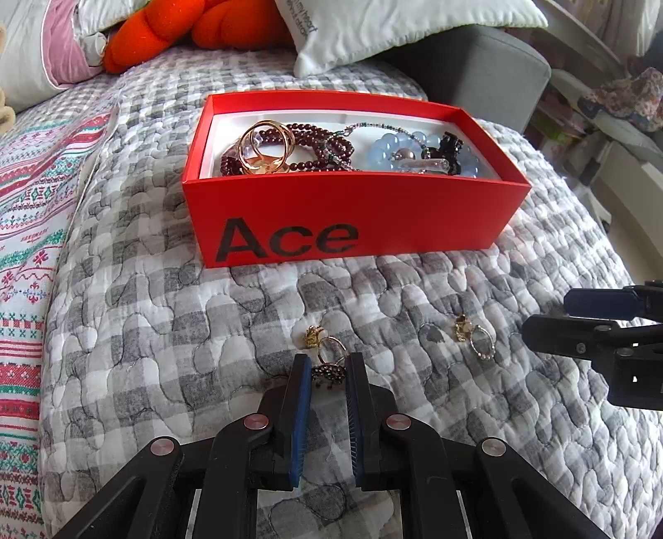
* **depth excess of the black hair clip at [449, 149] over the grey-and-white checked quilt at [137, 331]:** 3.4 cm.
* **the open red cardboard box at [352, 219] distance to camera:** 14.5 cm.
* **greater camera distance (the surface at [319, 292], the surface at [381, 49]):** The surface at [381, 49].
